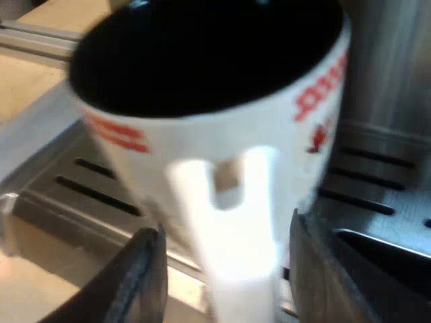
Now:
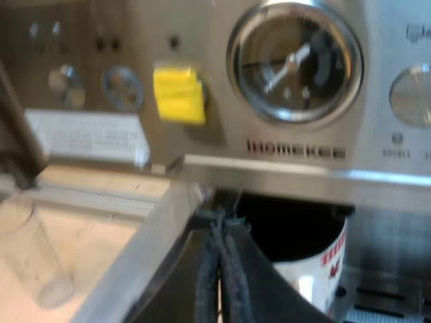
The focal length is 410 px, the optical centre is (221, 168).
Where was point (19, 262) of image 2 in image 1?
out of view
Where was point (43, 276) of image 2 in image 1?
out of view
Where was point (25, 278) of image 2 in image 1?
out of view
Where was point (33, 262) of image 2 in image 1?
out of view
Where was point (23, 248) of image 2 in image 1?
out of view
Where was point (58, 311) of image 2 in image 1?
out of view
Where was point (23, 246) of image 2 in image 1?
out of view
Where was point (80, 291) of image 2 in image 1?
out of view
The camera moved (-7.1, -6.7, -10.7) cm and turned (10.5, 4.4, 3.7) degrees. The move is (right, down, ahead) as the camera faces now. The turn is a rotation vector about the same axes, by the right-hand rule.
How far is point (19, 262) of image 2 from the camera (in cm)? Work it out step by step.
Same point in image 1: out of view, so can't triangulate
Depth by eye ≈ 40.9 cm
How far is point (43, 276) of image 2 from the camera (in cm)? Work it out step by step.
Same point in image 1: out of view, so can't triangulate
Depth by eye ≈ 42.1 cm
